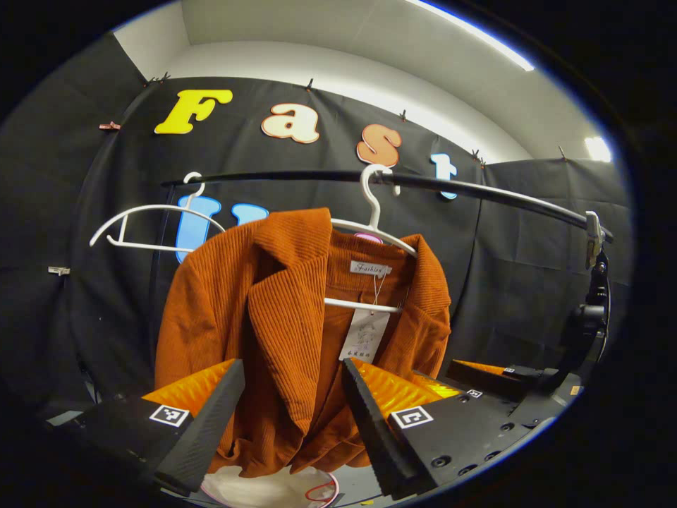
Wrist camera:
how far away is the rail at (479,190) from the camera in this shot
(in cm)
22.0 cm.

